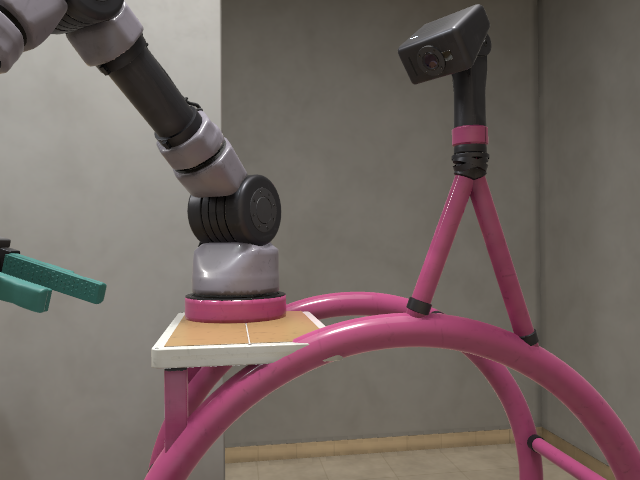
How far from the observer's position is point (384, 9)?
3.018 metres

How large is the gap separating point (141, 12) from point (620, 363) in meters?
2.403

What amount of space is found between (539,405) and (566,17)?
2109mm

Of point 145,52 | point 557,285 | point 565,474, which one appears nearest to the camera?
point 145,52

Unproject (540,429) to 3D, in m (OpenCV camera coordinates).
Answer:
(1.244, 1.069, 3.137)

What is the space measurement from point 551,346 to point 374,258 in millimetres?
1090

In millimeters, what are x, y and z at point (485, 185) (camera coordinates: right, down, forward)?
(227, -75, 761)

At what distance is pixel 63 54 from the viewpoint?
4.271 feet

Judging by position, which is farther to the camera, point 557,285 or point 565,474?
point 557,285

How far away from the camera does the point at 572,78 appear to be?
9.325 ft

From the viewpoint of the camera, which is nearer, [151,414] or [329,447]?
[151,414]

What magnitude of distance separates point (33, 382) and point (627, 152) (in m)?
2.439

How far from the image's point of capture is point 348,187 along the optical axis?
298.0 cm

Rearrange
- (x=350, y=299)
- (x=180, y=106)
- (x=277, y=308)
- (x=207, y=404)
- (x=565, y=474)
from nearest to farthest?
(x=207, y=404)
(x=180, y=106)
(x=277, y=308)
(x=350, y=299)
(x=565, y=474)

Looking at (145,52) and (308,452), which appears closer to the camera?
(145,52)

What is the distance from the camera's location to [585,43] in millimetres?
2736

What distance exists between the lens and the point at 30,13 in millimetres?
618

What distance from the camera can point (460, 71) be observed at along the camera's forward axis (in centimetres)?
70.3

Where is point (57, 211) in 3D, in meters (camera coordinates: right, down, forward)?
(-0.613, -0.067, 1.297)

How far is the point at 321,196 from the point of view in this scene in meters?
2.957

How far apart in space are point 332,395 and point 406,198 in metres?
1.131

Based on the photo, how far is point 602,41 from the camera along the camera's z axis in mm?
2611

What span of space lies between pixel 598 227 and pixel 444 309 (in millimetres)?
881
